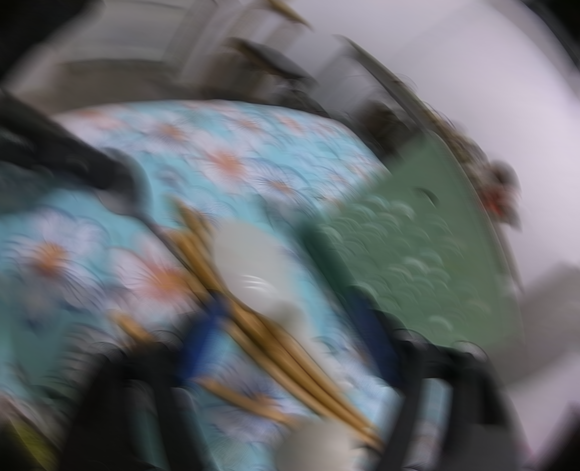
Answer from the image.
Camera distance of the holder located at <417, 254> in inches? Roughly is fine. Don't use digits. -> Six inches.
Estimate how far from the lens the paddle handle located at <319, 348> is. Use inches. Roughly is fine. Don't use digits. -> Six inches.
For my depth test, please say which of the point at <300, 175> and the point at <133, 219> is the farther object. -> The point at <300, 175>.
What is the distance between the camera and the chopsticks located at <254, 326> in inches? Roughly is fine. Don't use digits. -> Five inches.
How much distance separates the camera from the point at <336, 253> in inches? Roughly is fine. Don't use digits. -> Seven inches.
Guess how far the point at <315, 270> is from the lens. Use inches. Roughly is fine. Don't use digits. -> Seven inches.
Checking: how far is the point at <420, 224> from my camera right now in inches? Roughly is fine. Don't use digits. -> Five inches.
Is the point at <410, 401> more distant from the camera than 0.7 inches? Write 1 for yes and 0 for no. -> 1
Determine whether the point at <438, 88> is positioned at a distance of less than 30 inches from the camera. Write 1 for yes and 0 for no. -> 0
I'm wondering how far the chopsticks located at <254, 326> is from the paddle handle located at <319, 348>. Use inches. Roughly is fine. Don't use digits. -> Two inches.
